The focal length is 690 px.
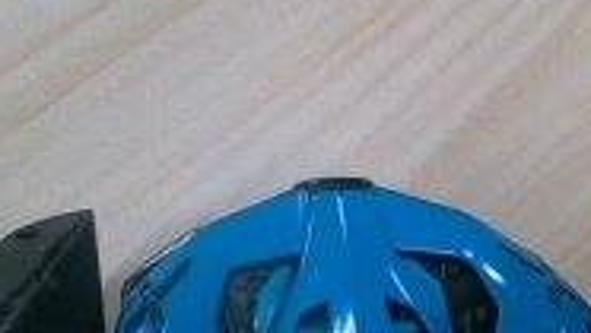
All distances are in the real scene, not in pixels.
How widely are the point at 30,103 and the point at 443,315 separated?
0.082 meters

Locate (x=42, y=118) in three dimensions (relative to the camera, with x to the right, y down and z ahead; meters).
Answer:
(-0.045, -0.008, 0.122)

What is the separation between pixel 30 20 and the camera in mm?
129

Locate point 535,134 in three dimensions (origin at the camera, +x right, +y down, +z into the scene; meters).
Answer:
(0.045, -0.006, 0.132)

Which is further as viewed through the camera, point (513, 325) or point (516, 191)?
point (516, 191)

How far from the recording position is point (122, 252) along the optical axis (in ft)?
0.374

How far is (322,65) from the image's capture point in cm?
13.2

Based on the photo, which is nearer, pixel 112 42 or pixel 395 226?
pixel 395 226

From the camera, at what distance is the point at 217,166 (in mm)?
122

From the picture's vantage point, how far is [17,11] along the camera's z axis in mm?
130

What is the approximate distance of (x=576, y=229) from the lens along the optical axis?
4.92 inches

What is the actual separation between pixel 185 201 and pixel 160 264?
32mm

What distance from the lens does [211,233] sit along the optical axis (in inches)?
3.52

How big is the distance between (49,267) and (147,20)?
0.067 metres

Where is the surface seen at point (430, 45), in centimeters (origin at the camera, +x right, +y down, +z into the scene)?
(2.6, -2.3, 13.7)

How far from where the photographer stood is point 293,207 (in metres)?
0.091

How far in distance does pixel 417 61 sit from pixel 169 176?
0.172ft

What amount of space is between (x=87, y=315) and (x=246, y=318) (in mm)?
20

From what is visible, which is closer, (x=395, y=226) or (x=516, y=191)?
(x=395, y=226)

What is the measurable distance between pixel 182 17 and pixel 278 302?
0.070m

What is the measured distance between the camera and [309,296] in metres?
0.083
